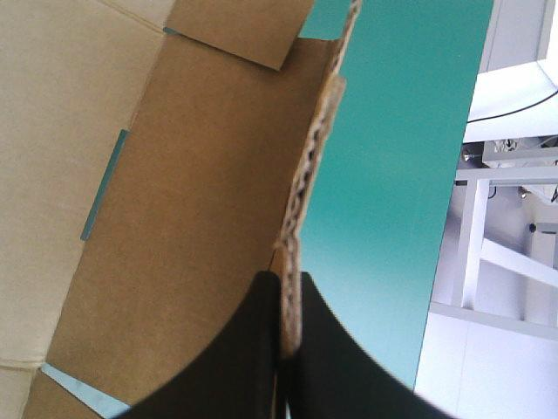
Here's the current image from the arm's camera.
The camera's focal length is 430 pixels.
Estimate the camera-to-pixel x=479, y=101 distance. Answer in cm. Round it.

It's about 102 centimeters away.

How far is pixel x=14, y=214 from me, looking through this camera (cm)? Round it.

Estimated at 22 centimeters.

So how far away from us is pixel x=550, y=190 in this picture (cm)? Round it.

Pixel x=550, y=190 sits about 184 centimeters away.

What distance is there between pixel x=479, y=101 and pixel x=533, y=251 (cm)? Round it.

Close to 124 centimeters.

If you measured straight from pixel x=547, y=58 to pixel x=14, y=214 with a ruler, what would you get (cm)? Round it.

About 89 centimeters, straight-line.

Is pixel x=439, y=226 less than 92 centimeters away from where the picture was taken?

yes

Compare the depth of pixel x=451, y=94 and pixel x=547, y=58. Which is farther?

The farther one is pixel x=547, y=58.

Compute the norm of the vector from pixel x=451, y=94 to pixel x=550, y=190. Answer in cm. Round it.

That's roughly 169 centimeters.

